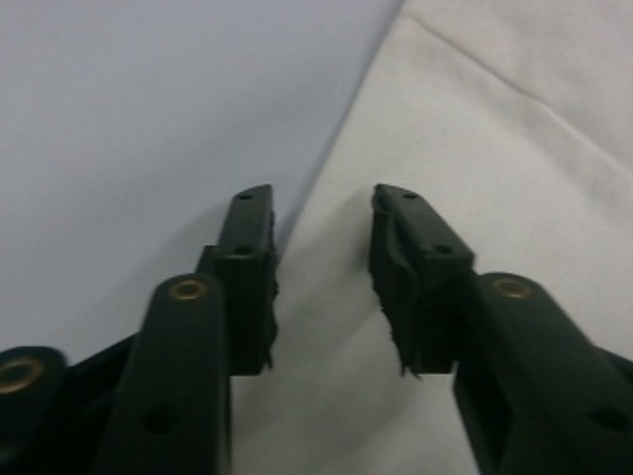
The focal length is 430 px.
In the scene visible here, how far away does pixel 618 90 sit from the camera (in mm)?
122

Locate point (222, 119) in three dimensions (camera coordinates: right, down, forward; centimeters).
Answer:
(-2.6, -3.3, 11.8)

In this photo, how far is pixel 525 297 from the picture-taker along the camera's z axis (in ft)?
0.230

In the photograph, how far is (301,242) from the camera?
11.0cm

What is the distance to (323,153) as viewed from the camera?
0.117m

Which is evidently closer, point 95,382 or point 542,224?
point 95,382

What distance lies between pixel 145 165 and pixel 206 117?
0.021 metres

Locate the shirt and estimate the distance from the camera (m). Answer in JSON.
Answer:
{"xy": [515, 149], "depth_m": 0.120}

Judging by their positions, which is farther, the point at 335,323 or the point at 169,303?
the point at 335,323

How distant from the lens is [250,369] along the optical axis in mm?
79

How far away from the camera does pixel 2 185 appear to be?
10.8cm

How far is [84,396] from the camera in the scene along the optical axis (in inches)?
2.46

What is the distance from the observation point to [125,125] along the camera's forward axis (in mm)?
115

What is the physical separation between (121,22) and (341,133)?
7.4cm

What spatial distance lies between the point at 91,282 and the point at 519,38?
0.446 feet

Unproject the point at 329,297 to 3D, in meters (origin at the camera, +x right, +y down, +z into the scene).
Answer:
(0.003, 0.015, 0.107)

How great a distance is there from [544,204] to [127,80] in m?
0.120
